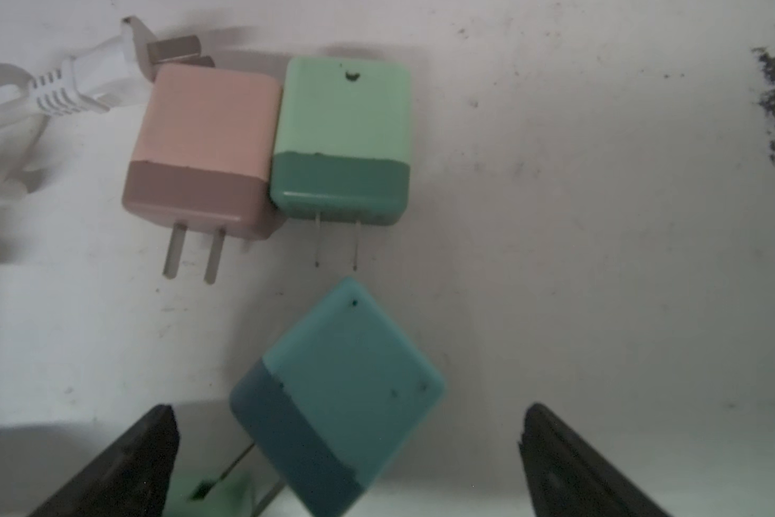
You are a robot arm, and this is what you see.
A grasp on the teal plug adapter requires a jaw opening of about 45 mm.
